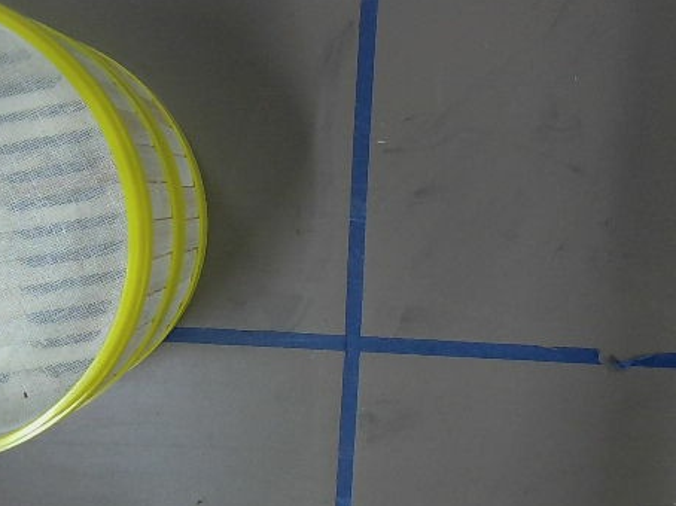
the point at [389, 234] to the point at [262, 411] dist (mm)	137
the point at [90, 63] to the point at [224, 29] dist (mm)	110
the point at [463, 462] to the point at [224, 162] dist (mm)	238
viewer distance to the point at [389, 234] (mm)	418
